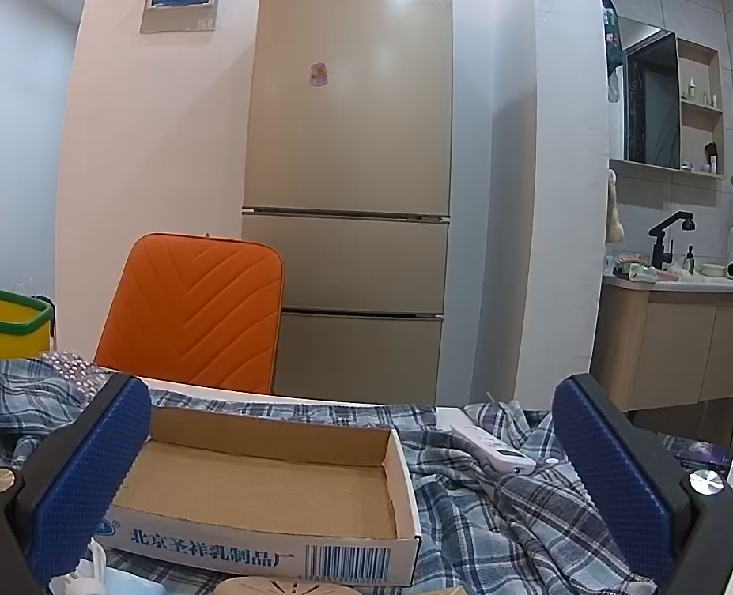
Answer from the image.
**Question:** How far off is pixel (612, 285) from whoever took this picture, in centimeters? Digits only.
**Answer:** 135.7

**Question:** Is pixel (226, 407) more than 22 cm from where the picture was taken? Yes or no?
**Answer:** Yes.

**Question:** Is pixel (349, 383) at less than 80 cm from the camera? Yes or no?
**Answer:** No.

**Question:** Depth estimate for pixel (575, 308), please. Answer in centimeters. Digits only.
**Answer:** 131.7

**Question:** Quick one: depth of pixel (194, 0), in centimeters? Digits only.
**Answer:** 153.7

